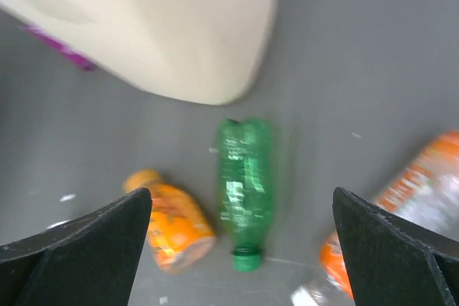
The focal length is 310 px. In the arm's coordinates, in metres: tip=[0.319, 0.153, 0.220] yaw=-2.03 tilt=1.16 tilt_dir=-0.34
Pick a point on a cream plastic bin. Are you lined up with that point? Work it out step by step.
Cream plastic bin: pixel (155, 33)
Where the gripper would land, going straight down: (292, 218)
Gap right in the picture ≈ -0.072 m
Gap up in the picture ≈ 0.122 m
Picture right, in the arm's axes = (cos(yaw), sin(yaw)) = (cos(-2.03), sin(-2.03)) = (-0.443, -0.896)
Picture up, in the arm's axes = (-sin(yaw), cos(yaw)) = (0.896, -0.443)
Move = gap right * picture right + gap up * picture up = -0.072 * (-0.443, -0.896) + 0.122 * (0.896, -0.443) = (0.141, 0.010) m
New position = tip + move = (0.319, 0.153) + (0.141, 0.010) = (0.460, 0.163) m
Length of the move = sqrt(0.141^2 + 0.010^2) = 0.141 m
Lined up (within 0.02 m)? 0.141 >= 0.02, so no
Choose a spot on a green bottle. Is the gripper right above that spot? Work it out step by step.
Green bottle: pixel (244, 174)
Where the gripper would land, going straight down: (292, 218)
Gap right in the picture ≈ -0.040 m
Gap up in the picture ≈ 0.043 m
Picture right, in the arm's axes = (cos(yaw), sin(yaw)) = (cos(-2.03), sin(-2.03)) = (-0.443, -0.896)
Picture up, in the arm's axes = (-sin(yaw), cos(yaw)) = (0.896, -0.443)
Move = gap right * picture right + gap up * picture up = -0.040 * (-0.443, -0.896) + 0.043 * (0.896, -0.443) = (0.056, 0.017) m
New position = tip + move = (0.319, 0.153) + (0.056, 0.017) = (0.375, 0.170) m
Length of the move = sqrt(0.056^2 + 0.017^2) = 0.059 m
Lined up (within 0.02 m)? 0.059 >= 0.02, so no
